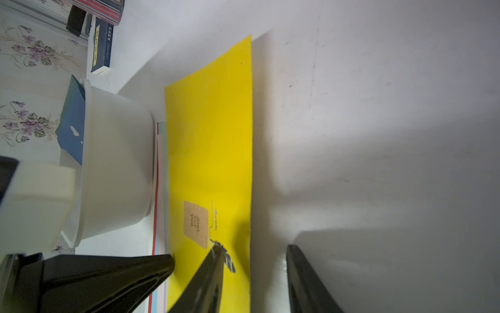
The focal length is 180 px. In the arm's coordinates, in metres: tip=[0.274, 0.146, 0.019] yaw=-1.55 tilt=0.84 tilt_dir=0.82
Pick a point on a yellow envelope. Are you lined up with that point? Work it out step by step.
Yellow envelope: at (209, 99)
Where the gripper would land if lowered straight down: (269, 245)
Error right in the image: about -0.042 m
Error up in the image: about 0.091 m
Image right, in the arm's axes = (cos(yaw), sin(yaw)) = (cos(-1.55), sin(-1.55)) = (0.021, -1.000)
Image up, in the arm's axes = (-sin(yaw), cos(yaw)) = (1.000, 0.021)
Move = error right * image right + error up * image up = -0.042 * (0.021, -1.000) + 0.091 * (1.000, 0.021) = (0.090, 0.044) m
New position = tip + move = (0.274, 0.146) + (0.090, 0.044) = (0.364, 0.190) m
Length of the move = sqrt(0.090^2 + 0.044^2) = 0.100 m
Lined up (within 0.02 m)? 0.100 >= 0.02, so no
